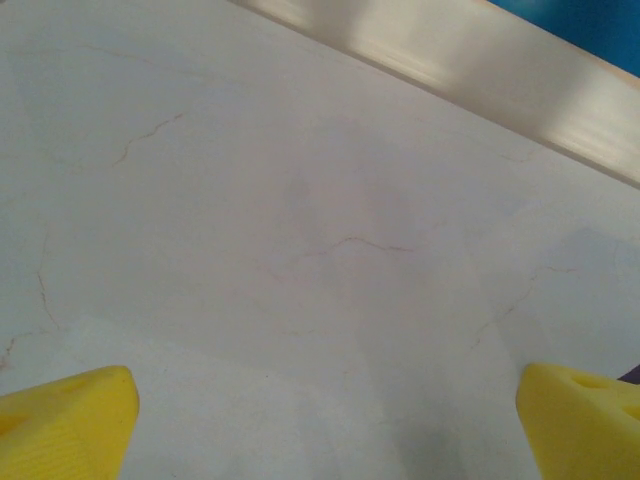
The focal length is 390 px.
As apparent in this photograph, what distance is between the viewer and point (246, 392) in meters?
0.29

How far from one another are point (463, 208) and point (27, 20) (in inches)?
19.86

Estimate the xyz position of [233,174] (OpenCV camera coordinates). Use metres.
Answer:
(-0.084, -0.063, 0.381)

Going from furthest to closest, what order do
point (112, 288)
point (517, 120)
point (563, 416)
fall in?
point (517, 120)
point (112, 288)
point (563, 416)

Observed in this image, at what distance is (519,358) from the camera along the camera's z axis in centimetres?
38.2

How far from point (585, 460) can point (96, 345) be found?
288 mm

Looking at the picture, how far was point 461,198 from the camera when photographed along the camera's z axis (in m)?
0.47

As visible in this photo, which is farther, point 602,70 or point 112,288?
point 602,70

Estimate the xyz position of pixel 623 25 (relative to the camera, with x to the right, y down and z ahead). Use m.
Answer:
(0.364, -0.257, 0.469)

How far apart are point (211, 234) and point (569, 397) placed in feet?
1.00

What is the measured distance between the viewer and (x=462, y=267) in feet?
1.37

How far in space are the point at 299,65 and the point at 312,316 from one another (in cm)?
33.0

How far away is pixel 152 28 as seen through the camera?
44.6 cm

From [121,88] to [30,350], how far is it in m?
0.26

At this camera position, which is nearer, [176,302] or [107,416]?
[107,416]

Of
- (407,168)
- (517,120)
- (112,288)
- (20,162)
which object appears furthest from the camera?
(517,120)

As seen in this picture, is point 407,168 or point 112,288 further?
point 407,168

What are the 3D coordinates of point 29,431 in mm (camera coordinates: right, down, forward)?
(-47, 31, 62)

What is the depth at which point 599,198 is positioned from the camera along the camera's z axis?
1.875 feet

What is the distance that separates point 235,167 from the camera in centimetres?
38.6

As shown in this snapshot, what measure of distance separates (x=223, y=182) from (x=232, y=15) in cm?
27.2

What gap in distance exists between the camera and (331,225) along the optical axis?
38.8 centimetres

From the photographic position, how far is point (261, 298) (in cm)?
32.7
